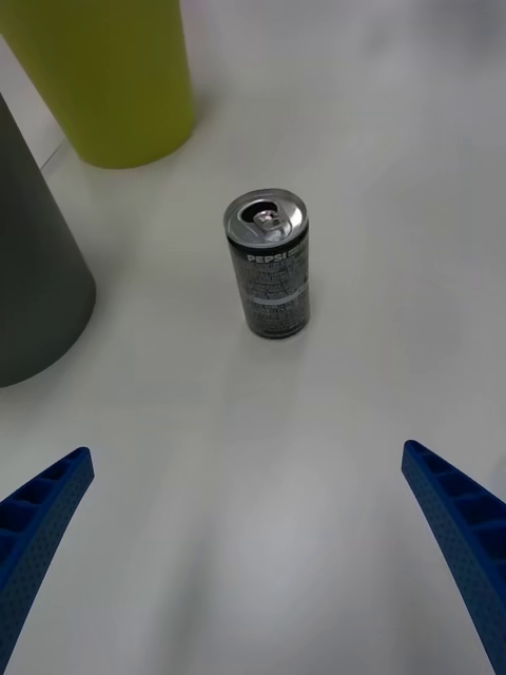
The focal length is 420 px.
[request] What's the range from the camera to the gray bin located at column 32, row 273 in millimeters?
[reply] 283
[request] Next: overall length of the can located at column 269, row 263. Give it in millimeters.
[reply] 109
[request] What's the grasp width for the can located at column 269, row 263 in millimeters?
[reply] 48
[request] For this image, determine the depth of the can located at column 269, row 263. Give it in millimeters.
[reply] 251
